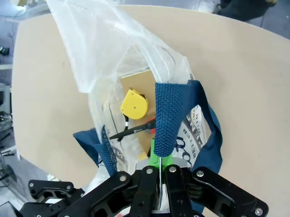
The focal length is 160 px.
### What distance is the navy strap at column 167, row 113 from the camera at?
~4.3 in.

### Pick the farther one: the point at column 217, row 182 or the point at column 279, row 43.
The point at column 279, row 43.

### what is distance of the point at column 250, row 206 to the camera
~2.6 in.

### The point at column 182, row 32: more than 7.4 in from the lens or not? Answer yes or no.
Yes.

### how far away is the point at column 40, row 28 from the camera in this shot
~16.5 in.

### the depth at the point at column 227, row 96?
~13.2 in.

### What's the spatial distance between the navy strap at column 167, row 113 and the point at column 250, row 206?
~3.1 in.

